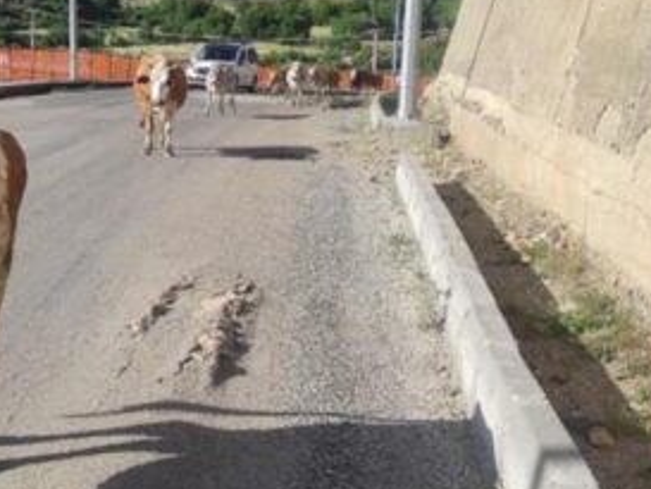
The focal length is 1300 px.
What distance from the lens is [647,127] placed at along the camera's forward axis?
837cm

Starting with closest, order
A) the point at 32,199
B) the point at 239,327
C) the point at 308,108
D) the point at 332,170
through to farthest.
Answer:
1. the point at 239,327
2. the point at 32,199
3. the point at 332,170
4. the point at 308,108

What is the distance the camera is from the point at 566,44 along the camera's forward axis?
12138 millimetres

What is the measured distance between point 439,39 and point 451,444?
58.1m

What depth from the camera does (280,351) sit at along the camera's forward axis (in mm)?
7868

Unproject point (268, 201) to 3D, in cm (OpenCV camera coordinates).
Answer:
(-62, -47, 1424)

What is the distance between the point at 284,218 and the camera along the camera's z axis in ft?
42.9

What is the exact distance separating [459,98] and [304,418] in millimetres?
14587

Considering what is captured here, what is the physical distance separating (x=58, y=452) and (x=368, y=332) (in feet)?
9.55

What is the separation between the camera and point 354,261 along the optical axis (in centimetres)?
1089

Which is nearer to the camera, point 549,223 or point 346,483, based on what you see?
point 346,483

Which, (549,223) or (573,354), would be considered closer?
(573,354)

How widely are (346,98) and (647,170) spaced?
31806 millimetres

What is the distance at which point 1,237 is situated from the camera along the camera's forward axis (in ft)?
18.5

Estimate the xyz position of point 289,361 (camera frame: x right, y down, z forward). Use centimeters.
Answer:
(-21, 67, 765)

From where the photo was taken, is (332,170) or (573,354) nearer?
(573,354)

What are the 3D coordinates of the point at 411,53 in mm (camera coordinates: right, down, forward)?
(1323, -2997, 20793)

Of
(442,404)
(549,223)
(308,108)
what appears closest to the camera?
(442,404)

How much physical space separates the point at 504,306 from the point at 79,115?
769 inches

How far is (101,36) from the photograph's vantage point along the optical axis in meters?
74.2

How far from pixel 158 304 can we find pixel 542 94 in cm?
520

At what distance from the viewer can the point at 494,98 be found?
1617cm

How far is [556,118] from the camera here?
1148cm
